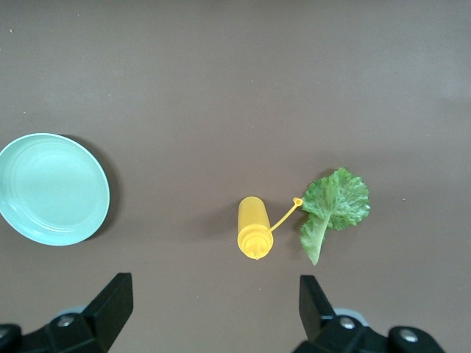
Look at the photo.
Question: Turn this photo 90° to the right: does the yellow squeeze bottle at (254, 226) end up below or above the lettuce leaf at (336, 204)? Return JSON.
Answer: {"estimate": "above"}

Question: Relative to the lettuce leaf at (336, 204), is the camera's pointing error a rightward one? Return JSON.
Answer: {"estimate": "no"}

